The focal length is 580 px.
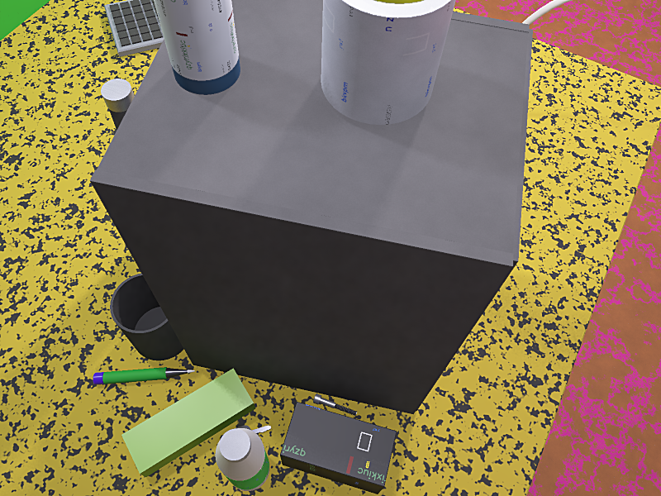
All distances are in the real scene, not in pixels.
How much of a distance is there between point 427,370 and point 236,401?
10.02 inches

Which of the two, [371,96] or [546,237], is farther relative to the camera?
[546,237]

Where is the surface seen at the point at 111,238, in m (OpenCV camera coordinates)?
(-0.320, -0.014, 0.849)

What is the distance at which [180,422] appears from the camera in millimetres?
696

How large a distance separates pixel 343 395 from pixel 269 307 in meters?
0.252

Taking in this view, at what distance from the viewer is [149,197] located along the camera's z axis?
40.5 centimetres

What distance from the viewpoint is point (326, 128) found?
432 mm

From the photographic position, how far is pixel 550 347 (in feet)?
2.590

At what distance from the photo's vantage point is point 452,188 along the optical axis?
0.409 metres

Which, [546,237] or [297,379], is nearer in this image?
[297,379]

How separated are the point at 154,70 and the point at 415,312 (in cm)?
28.2

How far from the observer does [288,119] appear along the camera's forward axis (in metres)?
0.435

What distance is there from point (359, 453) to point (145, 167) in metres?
0.405

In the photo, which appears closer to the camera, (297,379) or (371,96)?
(371,96)

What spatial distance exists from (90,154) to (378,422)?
60.7 cm

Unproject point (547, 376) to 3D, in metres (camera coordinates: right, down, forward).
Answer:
(0.288, 0.171, 0.770)

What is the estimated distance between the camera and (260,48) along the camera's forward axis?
0.471m

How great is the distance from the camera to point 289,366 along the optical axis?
67.6cm

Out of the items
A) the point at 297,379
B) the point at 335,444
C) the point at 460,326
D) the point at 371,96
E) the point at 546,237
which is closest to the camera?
the point at 371,96

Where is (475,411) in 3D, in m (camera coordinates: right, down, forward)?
(0.186, 0.210, 0.744)

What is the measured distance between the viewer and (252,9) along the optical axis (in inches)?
19.41

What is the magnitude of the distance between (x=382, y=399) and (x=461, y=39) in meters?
0.428

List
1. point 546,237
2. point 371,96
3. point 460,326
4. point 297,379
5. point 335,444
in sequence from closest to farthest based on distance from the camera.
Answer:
1. point 371,96
2. point 460,326
3. point 335,444
4. point 297,379
5. point 546,237
